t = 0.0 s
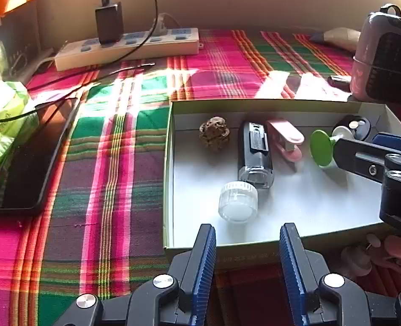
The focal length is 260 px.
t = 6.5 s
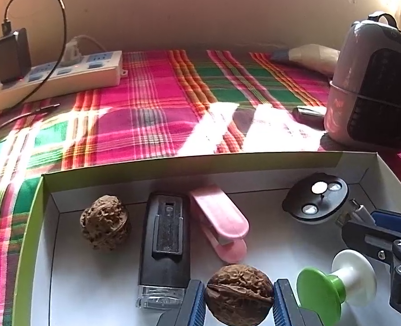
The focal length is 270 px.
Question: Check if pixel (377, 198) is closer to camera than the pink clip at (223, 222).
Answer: No.

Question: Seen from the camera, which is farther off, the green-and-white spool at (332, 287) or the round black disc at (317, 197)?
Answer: The round black disc.

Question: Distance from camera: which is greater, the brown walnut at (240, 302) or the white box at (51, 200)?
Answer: The white box.

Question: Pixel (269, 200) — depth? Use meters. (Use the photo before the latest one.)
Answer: About 0.198 m.

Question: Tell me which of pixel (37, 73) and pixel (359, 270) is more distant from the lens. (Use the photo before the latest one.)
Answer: Pixel (37, 73).

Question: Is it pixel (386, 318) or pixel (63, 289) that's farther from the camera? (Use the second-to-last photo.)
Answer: Pixel (63, 289).

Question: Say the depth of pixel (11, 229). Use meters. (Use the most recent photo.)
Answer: About 0.155 m.

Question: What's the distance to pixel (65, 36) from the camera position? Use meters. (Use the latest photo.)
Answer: About 0.288 m.

